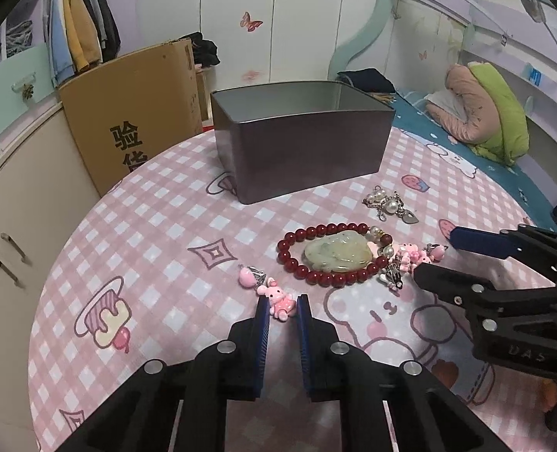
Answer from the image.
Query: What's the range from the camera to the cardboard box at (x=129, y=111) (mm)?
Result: Close to 599 millimeters.
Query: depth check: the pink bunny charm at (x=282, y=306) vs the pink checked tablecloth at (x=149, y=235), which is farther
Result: The pink checked tablecloth lies farther out.
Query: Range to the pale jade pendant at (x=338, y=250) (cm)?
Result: I'd estimate 14.7 centimeters.
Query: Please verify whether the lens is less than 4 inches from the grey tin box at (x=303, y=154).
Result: no
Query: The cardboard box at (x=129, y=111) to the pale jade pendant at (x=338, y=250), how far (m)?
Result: My estimate is 0.791 meters.
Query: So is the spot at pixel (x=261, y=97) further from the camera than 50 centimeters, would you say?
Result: no
